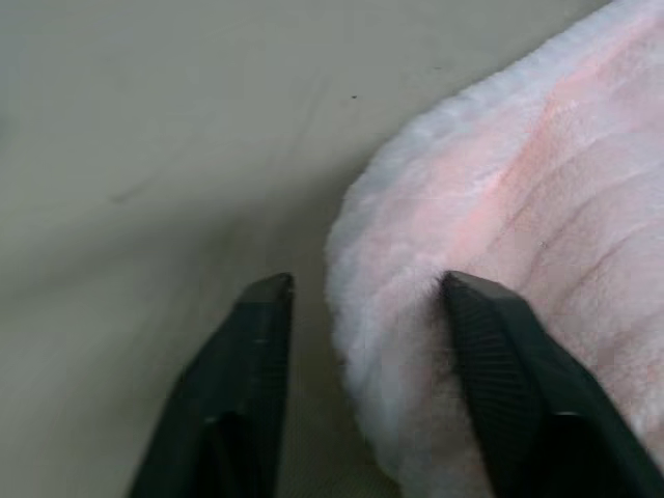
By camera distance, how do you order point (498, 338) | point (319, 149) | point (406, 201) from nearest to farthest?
point (498, 338)
point (406, 201)
point (319, 149)

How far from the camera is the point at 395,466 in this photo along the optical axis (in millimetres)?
78

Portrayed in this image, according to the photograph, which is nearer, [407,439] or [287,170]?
[407,439]

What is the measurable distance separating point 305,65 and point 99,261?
0.11 m

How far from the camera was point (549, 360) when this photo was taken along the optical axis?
64mm

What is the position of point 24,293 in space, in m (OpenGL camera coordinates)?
(-0.087, -0.012, -0.115)

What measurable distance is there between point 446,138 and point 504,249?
0.04m

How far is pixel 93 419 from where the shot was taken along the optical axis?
9.6 centimetres

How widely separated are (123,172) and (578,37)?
0.16 meters

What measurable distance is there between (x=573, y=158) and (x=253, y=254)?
9.6 cm

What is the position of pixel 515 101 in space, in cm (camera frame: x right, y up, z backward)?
(5.6, 4.6, -12.4)

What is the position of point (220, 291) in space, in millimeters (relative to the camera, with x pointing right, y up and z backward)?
(-31, -11, -114)

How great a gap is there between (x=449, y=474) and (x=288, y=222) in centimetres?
7.7

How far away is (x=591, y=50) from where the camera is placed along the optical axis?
0.446ft

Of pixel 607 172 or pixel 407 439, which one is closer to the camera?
pixel 407 439

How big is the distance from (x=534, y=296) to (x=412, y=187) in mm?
40

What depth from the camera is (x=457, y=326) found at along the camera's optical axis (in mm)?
86

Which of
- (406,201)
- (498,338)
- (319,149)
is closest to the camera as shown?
(498,338)

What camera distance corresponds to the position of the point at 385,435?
80mm

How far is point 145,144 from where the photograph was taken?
5.70 inches

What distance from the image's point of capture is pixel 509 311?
2.89 inches

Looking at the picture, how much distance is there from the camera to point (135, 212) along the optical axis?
130 mm
